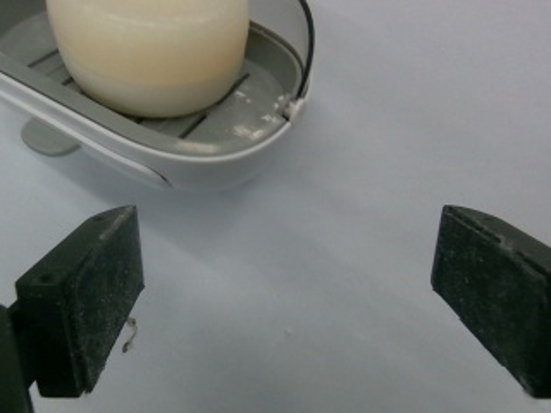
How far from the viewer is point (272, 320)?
156mm

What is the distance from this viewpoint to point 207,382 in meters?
0.152

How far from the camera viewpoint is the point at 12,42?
14.1 centimetres

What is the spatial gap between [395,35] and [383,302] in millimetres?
124

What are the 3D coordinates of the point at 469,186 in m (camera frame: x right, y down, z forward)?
(0.082, -0.008, 0.163)

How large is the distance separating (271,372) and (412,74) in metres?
0.146

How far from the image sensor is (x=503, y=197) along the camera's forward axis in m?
0.162

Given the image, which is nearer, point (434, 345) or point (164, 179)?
point (164, 179)

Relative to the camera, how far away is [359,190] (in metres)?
0.165

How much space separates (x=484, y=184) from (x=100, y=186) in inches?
6.74

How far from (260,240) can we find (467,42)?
0.133 m

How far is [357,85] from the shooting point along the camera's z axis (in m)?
0.176

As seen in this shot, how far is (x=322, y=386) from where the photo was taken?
0.491 feet

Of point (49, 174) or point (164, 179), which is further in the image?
point (49, 174)

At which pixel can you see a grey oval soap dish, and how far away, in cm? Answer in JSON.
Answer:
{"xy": [178, 152], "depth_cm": 11.2}

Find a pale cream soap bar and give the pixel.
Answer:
(148, 50)

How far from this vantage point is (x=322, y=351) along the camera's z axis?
15.2 cm

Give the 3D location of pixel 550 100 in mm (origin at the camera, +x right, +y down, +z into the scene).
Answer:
(121, -47, 170)

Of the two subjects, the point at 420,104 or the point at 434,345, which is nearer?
the point at 434,345
